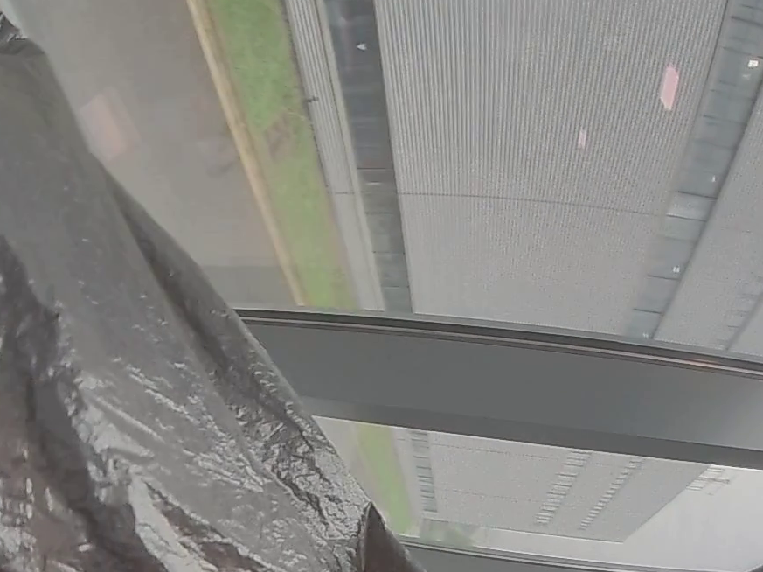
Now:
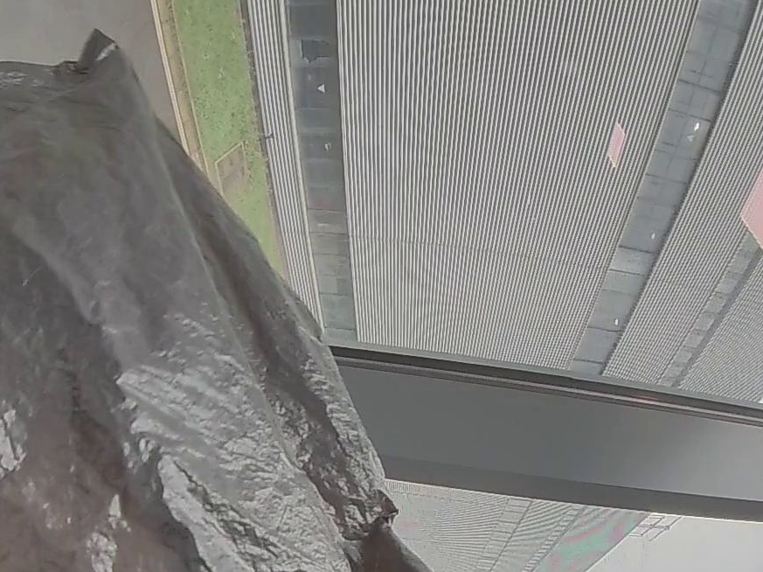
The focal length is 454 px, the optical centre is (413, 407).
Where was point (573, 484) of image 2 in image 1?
[620, 437]
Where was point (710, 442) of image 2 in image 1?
[746, 400]
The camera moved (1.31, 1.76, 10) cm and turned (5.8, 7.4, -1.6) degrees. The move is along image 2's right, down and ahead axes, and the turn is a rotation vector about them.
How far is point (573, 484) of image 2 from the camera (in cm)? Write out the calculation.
Match in image 1: (620, 437)
Lens distortion: too large to triangulate
Depth by eye ≈ 56.6 cm
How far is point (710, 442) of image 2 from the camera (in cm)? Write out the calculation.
Match in image 1: (746, 400)
Lens distortion: too large to triangulate
Depth by eye ≈ 60.3 cm
